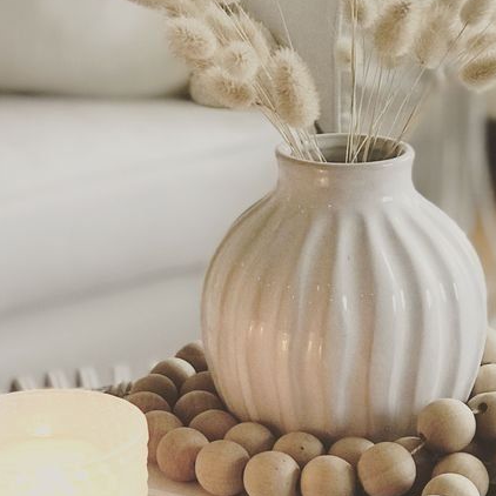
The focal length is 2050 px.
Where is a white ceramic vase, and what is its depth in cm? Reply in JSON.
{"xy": [343, 302], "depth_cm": 86.4}
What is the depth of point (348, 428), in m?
0.89
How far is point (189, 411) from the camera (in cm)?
92.9
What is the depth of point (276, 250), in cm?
87.3
